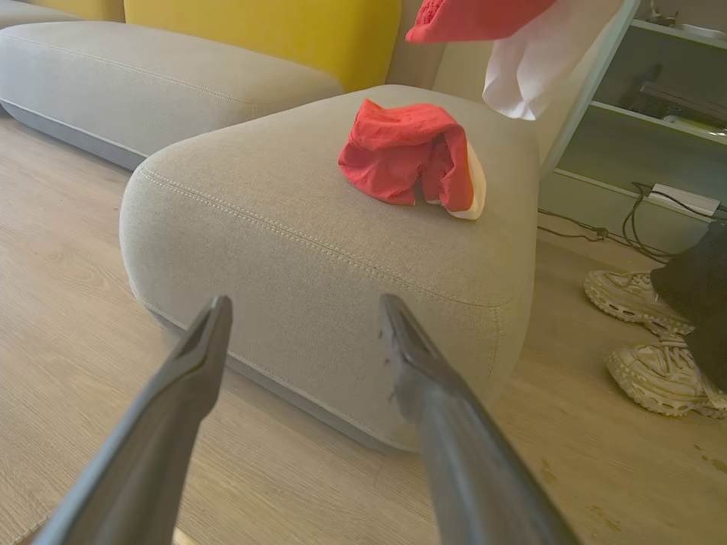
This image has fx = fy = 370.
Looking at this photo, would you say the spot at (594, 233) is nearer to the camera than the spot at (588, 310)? no
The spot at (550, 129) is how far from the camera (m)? roughly 1.55 m
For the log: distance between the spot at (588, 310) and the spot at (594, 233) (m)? roughly 0.60 m
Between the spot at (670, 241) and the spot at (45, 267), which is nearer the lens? the spot at (45, 267)
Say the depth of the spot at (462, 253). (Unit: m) roughly 0.43 m
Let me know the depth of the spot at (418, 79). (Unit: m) roughly 1.45 m
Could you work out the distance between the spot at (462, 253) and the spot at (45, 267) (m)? roughly 0.85 m
